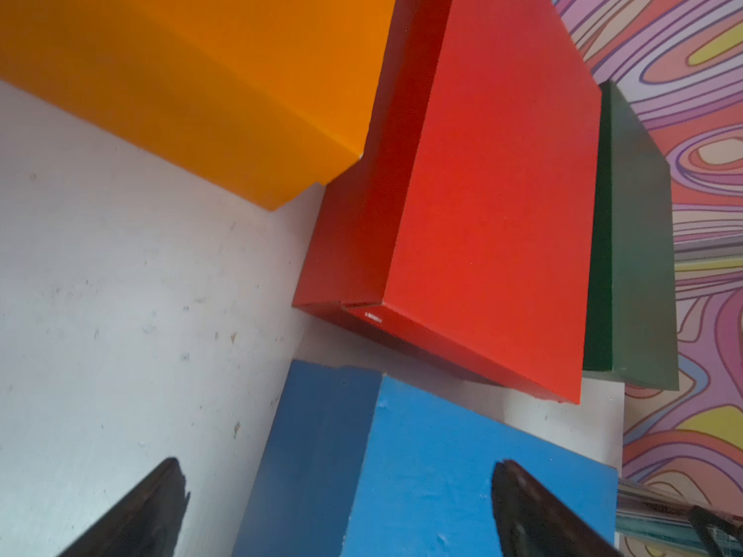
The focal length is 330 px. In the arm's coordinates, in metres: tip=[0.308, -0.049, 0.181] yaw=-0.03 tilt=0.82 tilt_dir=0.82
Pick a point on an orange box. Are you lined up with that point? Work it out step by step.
Orange box: pixel (231, 85)
Where the gripper would land, going straight down: (197, 392)
Offset right in the image ≈ -0.016 m (as if seen from straight overhead; perspective puts the point's pixel right of the landing spot)
Offset up in the image ≈ 0.141 m
Image right, in the arm's axes = (cos(yaw), sin(yaw)) = (cos(-0.03), sin(-0.03)) = (1.000, -0.030)
Image up, in the arm's axes = (-sin(yaw), cos(yaw)) = (0.030, 1.000)
Move = offset right * image right + offset up * image up = -0.016 * (1.000, -0.030) + 0.141 * (0.030, 1.000) = (-0.012, 0.141) m
Target = tip + move = (0.308, -0.049) + (-0.012, 0.141) = (0.296, 0.092) m
Distance to move = sqrt((-0.012)^2 + 0.141^2) = 0.142 m
Lined up (within 0.02 m)? 0.142 >= 0.02, so no
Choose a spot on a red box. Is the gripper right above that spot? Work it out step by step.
Red box: pixel (445, 265)
Where the gripper would land, going straight down: (197, 392)
Offset right in the image ≈ 0.118 m
Offset up in the image ≈ 0.077 m
Image right, in the arm's axes = (cos(yaw), sin(yaw)) = (cos(-0.03), sin(-0.03)) = (1.000, -0.030)
Image up, in the arm's axes = (-sin(yaw), cos(yaw)) = (0.030, 1.000)
Move = offset right * image right + offset up * image up = 0.118 * (1.000, -0.030) + 0.077 * (0.030, 1.000) = (0.120, 0.073) m
Target = tip + move = (0.308, -0.049) + (0.120, 0.073) = (0.428, 0.024) m
Distance to move = sqrt(0.120^2 + 0.073^2) = 0.140 m
Lined up (within 0.02 m)? 0.140 >= 0.02, so no
